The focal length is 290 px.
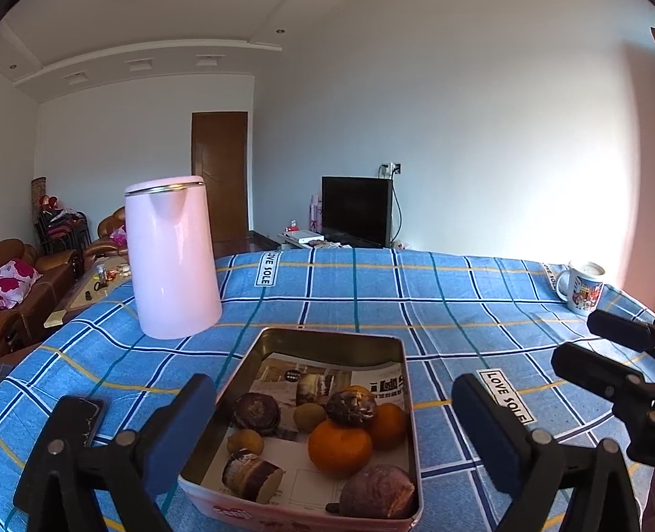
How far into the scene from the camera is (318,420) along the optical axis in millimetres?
211

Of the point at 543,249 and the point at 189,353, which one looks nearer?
the point at 189,353

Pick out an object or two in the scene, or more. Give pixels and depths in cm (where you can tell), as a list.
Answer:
- purple fruit [377, 491]: 11.8 cm
- printed mug [583, 287]
- pink rectangular tin [228, 398]: 21.0 cm
- tall pink kettle [172, 260]: 33.2 cm
- dark phone [82, 415]

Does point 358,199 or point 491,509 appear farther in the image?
point 358,199

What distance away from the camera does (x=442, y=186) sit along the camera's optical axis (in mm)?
1525

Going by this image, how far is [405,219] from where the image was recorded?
181.9cm

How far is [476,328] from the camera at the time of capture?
383 mm

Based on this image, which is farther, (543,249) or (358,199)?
(358,199)

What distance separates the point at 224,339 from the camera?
0.35m

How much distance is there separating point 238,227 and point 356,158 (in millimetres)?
2831

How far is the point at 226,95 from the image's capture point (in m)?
3.68

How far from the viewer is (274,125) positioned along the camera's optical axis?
3.37m

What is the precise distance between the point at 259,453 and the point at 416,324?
0.29 m

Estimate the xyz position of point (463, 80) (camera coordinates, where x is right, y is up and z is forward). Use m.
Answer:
(0.738, 1.056, 1.222)

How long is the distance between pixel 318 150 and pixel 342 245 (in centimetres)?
110.5

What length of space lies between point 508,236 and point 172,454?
4.985 feet

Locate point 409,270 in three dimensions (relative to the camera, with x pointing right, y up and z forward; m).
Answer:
(0.152, -0.006, 0.515)

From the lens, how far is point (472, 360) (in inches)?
12.15
